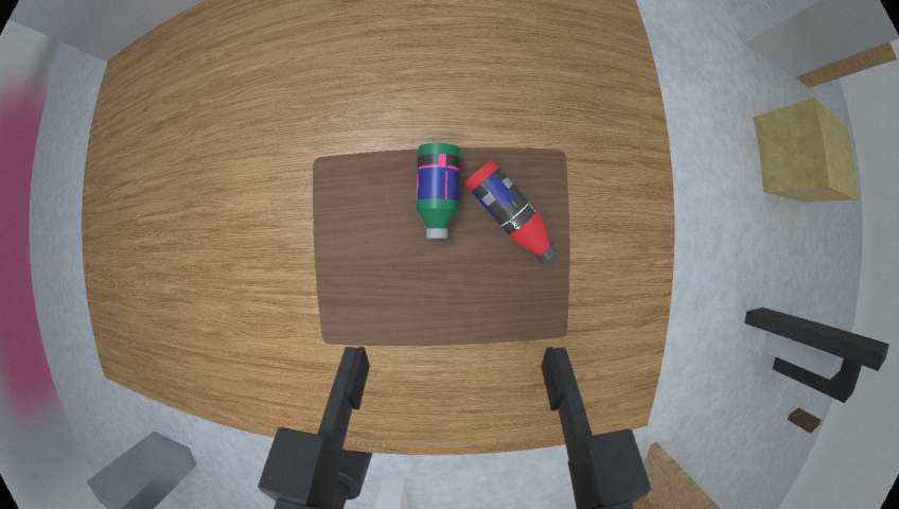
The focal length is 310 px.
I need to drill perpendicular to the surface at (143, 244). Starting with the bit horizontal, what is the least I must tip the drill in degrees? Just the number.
90
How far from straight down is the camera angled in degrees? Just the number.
4
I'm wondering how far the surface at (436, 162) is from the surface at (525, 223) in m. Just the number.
0.14
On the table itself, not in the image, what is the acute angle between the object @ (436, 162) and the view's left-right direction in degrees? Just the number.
89
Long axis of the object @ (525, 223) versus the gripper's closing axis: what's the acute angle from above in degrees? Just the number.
49
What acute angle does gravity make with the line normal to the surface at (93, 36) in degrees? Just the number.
90
